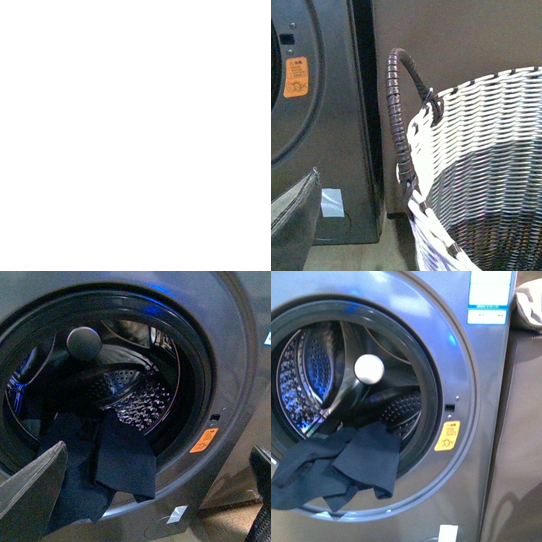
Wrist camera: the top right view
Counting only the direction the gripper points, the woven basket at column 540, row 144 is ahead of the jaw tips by 30.4 centimetres.
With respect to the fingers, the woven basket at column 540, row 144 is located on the right.
